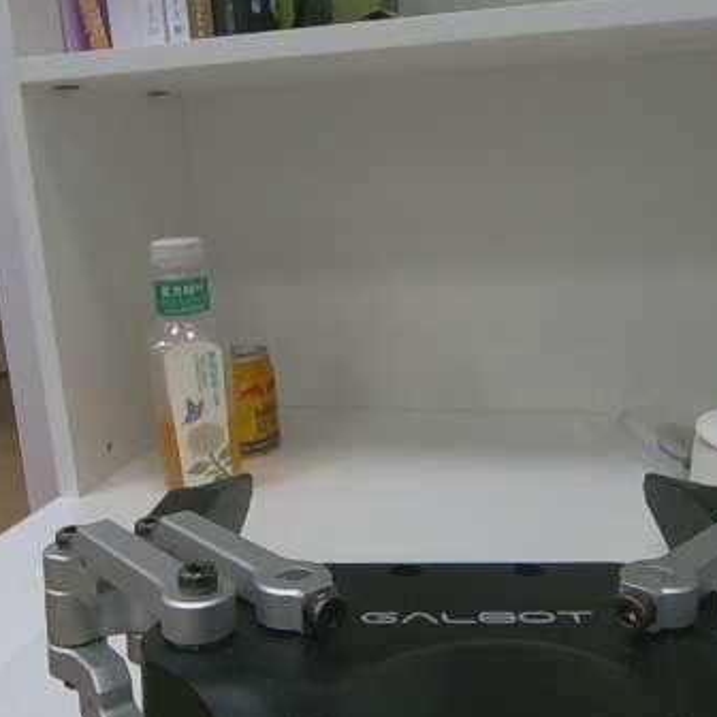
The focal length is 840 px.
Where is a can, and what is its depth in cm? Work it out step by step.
Pixel: (255, 376)
Edges: (254, 346), (257, 452)
Size in the image = sqrt((257 - 254)**2 + (452 - 346)**2) = 106 px
Physical size ~ 9.4 cm
Distance = focal length * physical size / size in the image = 840 * 9.4 / 106 = 74.5 cm
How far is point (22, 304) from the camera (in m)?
0.936
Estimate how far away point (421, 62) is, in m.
0.659
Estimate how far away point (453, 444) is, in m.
0.739
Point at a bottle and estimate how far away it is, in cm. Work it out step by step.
Pixel: (197, 447)
Edges: (152, 365), (224, 356)
Size in the image = sqrt((224 - 152)**2 + (365 - 356)**2) = 73 px
Physical size ~ 5.5 cm
Distance = focal length * physical size / size in the image = 840 * 5.5 / 73 = 63.3 cm
